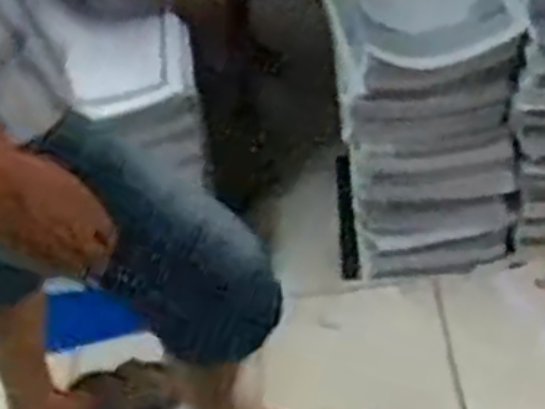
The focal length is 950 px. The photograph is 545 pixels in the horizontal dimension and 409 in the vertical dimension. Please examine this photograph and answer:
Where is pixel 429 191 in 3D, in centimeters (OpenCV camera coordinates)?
(24.2, -2.0, 145.1)

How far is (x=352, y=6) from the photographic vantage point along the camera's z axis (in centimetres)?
131.5

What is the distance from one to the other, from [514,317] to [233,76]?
594 mm

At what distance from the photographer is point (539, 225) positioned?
59.00 inches

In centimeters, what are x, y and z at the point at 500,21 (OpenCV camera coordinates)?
(30.7, -24.7, 126.5)

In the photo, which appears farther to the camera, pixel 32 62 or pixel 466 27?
pixel 466 27

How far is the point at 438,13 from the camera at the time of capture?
1.299 m

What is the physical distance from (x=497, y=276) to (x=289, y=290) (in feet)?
1.139

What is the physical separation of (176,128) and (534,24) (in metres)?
0.511

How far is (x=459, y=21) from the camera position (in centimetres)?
129.8

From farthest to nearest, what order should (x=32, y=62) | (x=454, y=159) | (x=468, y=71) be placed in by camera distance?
(x=454, y=159)
(x=468, y=71)
(x=32, y=62)

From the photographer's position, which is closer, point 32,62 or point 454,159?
point 32,62

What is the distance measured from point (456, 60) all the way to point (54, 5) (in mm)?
548

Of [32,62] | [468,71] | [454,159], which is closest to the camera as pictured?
[32,62]

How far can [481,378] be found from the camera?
1.425m

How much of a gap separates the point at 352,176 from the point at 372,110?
0.143m

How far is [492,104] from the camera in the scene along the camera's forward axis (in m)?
1.305

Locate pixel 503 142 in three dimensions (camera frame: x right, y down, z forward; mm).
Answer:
(336, -90, 1370)

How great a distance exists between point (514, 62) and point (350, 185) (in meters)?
0.324

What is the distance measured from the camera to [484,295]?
1.557m

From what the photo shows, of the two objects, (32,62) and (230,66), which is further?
(230,66)

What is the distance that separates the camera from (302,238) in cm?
159.4

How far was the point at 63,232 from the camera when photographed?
32.39 inches
